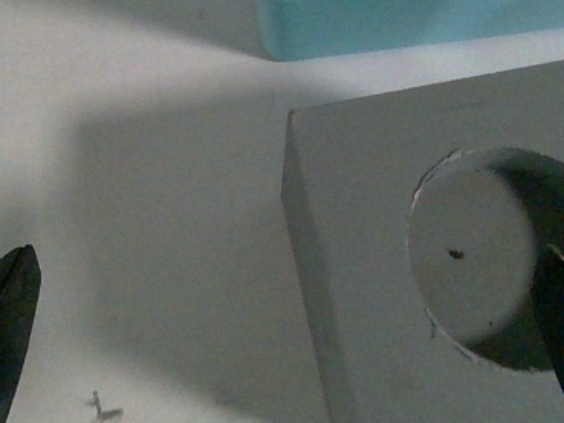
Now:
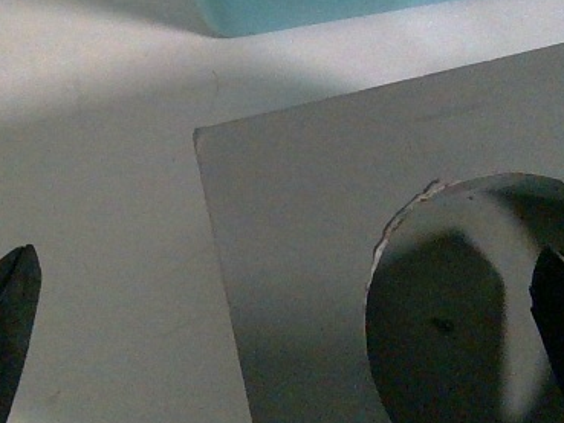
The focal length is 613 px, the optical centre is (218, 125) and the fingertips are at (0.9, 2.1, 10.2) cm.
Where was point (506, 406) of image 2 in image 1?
[499, 310]
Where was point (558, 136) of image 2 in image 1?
[538, 124]
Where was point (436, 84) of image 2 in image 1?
[455, 87]
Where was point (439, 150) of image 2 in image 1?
[457, 130]
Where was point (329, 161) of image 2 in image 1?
[382, 134]
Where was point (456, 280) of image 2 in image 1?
[465, 223]
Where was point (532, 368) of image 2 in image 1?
[518, 287]
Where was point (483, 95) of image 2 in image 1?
[487, 96]
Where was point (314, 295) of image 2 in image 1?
[374, 221]
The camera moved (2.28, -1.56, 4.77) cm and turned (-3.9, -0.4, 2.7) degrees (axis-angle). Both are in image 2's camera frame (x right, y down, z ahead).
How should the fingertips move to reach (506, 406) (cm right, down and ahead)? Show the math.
In image 1: (499, 310)
Lens distortion: small
Corrected for the turn = (499, 310) rotated by (3.9, 0.4, -2.7) degrees = (507, 253)
Parallax in y = 253 - 406 = -153 px
Pixels from centre = 253 - 125 = 128 px
Depth = (focal length * move down - pixels from centre * move ahead) / parallax = (613 * (-1.56) - 128 * 4.77) / (-153) = (-956.28 - 610.56) / (-153) = -1566.84 / (-153) = 10.2 cm
Right of the camera = (x - centre x) * depth / focal length = (506 - 218) * 10.2 / 613 = 4.8 cm
Down from the camera = (y - centre y) * depth / focal length = (406 - 125) * 10.2 / 613 = 4.7 cm
From the fingertips = (right, down, depth) - fingertips = (4.8, 4.7, 10.2) - (0.9, 2.1, 10.2) = (3.9, 2.6, 0.0) cm
Is that point where the fingertips would close? no
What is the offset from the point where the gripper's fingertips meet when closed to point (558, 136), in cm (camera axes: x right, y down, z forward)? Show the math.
In image 1: (538, 124)
Lens distortion: small
Corrected for the turn = (538, 124) rotated by (3.9, 0.4, -2.7) degrees = (543, 67)
Parallax in y = 67 - 136 = -69 px
Pixels from centre = 67 - 125 = -58 px
Depth = (focal length * move down - pixels from centre * move ahead) / parallax = (613 * (-1.56) - (-58) * 4.77) / (-69) = (-956.28 - (-276.66)) / (-69) = -679.62 / (-69) = 9.8 cm
Right of the camera = (x - centre x) * depth / focal length = (558 - 218) * 9.8 / 613 = 5.4 cm
Down from the camera = (y - centre y) * depth / focal length = (136 - 125) * 9.8 / 613 = 0.2 cm
From the fingertips = (right, down, depth) - fingertips = (5.4, 0.2, 9.8) - (0.9, 2.1, 10.2) = (4.5, -1.9, -0.4) cm
Is that point where the fingertips would close? no
